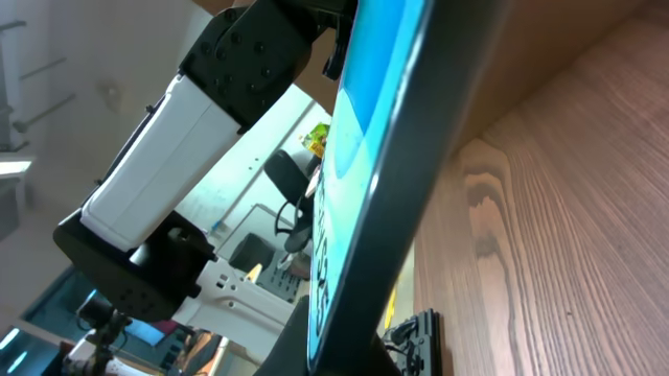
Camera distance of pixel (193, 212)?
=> 3295 millimetres
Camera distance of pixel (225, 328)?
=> 353 millimetres
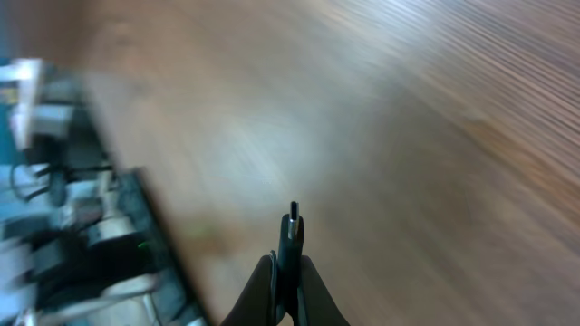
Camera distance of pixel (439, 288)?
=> 195 millimetres
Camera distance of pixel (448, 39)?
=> 187 millimetres
